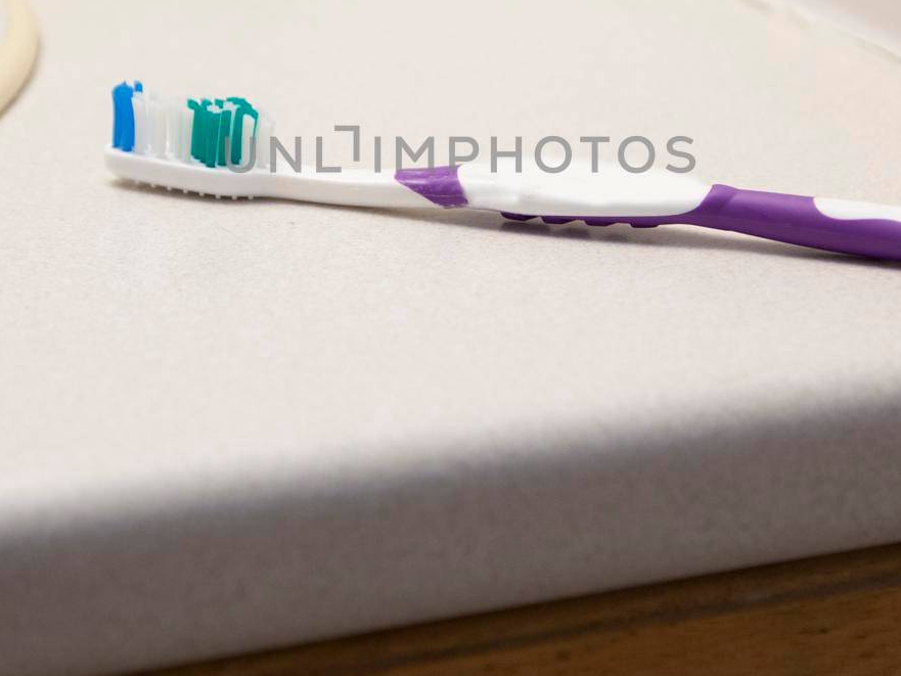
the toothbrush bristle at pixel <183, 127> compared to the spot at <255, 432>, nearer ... spot at <255, 432>
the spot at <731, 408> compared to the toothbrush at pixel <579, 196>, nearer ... spot at <731, 408>
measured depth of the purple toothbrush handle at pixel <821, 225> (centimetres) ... 33.6
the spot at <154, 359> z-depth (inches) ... 12.3
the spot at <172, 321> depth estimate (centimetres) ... 32.4
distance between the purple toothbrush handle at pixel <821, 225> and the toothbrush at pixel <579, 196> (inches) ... 1.7
